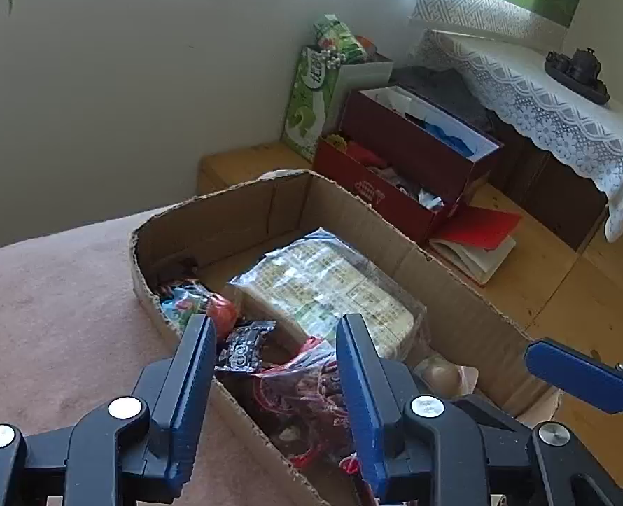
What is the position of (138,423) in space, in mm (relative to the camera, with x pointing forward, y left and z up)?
(74, 33, -34)

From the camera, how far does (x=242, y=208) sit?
1.050 ft

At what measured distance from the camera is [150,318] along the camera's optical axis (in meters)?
0.27

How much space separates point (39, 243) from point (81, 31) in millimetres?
422

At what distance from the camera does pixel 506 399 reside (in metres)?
0.28

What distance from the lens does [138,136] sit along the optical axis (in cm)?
72.7

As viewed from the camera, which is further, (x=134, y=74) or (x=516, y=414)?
(x=134, y=74)

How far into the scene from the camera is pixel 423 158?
31.36 inches

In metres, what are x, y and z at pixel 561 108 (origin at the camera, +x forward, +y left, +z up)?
(0.875, -0.613, 0.333)

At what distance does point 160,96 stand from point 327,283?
23.21 inches

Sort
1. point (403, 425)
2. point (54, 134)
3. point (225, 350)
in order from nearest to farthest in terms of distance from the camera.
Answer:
point (403, 425) → point (225, 350) → point (54, 134)

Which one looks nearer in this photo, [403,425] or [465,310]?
[403,425]

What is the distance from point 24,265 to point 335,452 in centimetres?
25.6

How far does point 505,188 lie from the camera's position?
4.505 ft

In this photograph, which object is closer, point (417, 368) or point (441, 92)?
point (417, 368)

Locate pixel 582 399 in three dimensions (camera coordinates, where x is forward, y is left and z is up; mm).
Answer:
(154, -119, -66)

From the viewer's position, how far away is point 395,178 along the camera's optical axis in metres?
0.84

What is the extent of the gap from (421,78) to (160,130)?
670 mm

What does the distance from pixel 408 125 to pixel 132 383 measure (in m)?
0.70

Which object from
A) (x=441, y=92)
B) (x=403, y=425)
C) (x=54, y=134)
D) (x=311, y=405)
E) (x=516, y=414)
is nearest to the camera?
(x=403, y=425)

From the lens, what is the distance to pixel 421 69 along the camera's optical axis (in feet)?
3.48

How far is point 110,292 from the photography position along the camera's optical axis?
0.28 metres

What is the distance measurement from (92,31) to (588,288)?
3.704 ft
